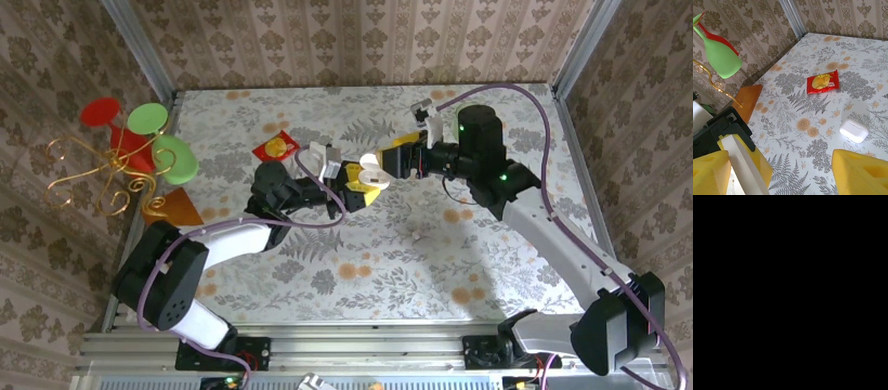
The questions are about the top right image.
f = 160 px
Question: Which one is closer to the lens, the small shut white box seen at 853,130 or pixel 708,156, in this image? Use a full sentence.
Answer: In the depth comparison of the small shut white box seen at 853,130 and pixel 708,156, the closer one is pixel 708,156.

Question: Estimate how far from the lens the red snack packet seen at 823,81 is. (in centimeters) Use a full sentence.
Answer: In camera coordinates, the red snack packet seen at 823,81 has a depth of 51.0 cm.

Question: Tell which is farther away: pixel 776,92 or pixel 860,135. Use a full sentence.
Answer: Of pixel 776,92 and pixel 860,135, the one farther from the camera is pixel 776,92.

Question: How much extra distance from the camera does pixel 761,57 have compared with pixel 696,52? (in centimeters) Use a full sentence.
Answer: With pixel 696,52 set to zero depth, pixel 761,57 sits at 18.2 cm.

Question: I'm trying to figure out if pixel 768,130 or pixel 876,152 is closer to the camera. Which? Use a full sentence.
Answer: Between pixel 768,130 and pixel 876,152, the one more in the foreground is pixel 876,152.

